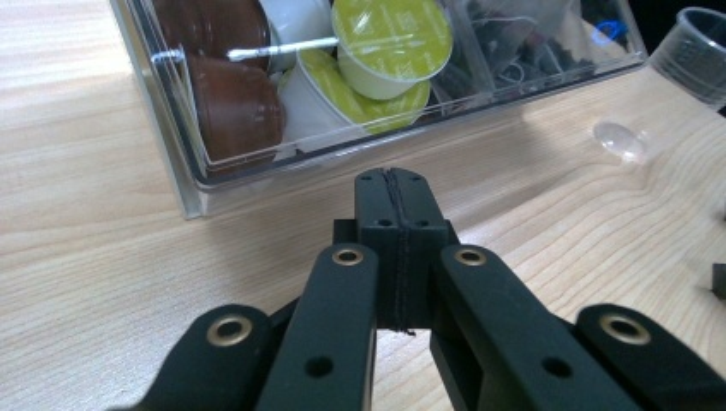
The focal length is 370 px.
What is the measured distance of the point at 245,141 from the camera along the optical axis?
130 mm

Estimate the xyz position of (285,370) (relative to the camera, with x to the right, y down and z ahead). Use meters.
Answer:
(-0.011, 0.023, 0.051)

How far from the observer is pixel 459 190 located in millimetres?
238

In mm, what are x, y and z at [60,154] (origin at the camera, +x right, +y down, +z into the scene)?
(-161, -27, 196)

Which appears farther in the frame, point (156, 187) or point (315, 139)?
point (156, 187)

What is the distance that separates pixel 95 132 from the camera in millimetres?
209

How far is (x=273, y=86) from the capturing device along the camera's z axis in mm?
140

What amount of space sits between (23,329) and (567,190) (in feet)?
1.00

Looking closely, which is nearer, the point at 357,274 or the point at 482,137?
the point at 357,274

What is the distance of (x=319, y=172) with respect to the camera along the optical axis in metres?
0.22

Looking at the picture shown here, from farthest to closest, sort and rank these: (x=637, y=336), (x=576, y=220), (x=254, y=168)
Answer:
(x=576, y=220)
(x=254, y=168)
(x=637, y=336)

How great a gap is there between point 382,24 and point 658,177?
26.7cm

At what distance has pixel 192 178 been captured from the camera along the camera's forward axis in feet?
0.37

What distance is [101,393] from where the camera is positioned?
0.461 ft

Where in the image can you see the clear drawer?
(197, 184)

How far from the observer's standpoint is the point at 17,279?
0.516ft

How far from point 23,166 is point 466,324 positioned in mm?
231

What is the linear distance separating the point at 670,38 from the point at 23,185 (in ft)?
1.29
